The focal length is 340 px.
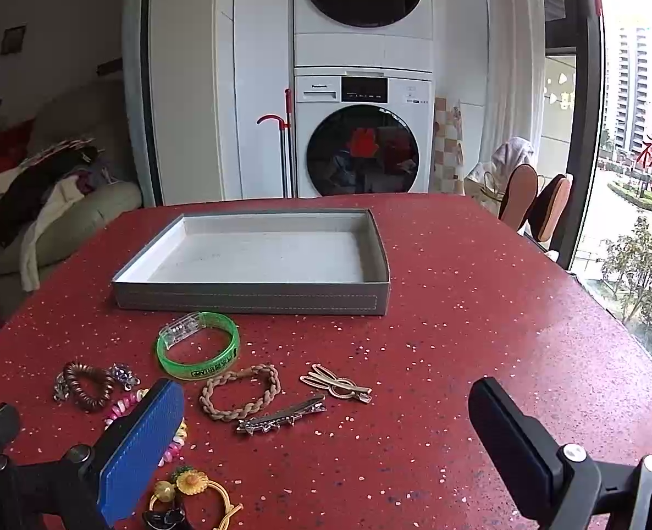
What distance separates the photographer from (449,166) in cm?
147.6

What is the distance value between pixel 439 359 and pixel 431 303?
0.084 meters

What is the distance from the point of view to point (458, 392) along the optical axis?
228 mm

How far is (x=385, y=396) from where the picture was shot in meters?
0.229

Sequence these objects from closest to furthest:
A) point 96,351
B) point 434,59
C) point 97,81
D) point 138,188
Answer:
1. point 96,351
2. point 138,188
3. point 434,59
4. point 97,81

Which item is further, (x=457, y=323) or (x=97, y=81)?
(x=97, y=81)

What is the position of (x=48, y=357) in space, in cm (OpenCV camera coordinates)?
(-28.2, 8.9, 24.8)

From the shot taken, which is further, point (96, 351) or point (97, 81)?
point (97, 81)

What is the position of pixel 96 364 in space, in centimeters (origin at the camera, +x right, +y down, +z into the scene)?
(-21.0, 8.8, 24.7)

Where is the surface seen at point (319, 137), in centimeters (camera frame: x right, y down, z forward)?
(-2.6, -54.3, 137.2)

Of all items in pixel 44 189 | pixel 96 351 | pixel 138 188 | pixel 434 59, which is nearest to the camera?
pixel 96 351

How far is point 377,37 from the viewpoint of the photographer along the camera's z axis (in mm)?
1161

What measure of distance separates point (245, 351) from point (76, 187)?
1.203 metres

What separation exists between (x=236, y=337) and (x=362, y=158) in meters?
1.274

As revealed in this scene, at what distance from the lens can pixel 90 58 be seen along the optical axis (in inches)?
59.49

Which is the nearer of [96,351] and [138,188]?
[96,351]

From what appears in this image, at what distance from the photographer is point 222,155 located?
1.184 meters

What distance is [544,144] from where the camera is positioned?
128.7 centimetres

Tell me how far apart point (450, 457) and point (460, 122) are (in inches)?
61.35

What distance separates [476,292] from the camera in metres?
0.348

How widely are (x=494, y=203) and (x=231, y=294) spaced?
106.2 cm

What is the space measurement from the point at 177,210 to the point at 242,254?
0.932 feet

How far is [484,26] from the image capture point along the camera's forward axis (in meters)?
1.221
